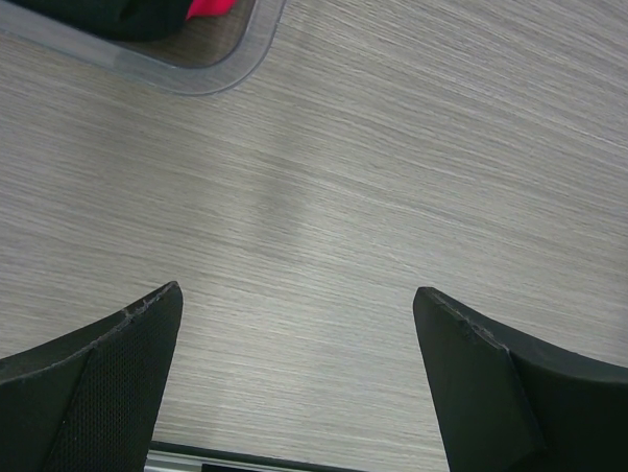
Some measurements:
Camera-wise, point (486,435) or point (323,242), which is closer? Point (486,435)
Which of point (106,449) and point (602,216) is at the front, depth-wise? Point (106,449)
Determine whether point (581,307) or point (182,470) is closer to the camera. Point (182,470)
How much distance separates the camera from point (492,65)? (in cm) 32.3cm
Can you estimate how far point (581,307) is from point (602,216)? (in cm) 8.4cm
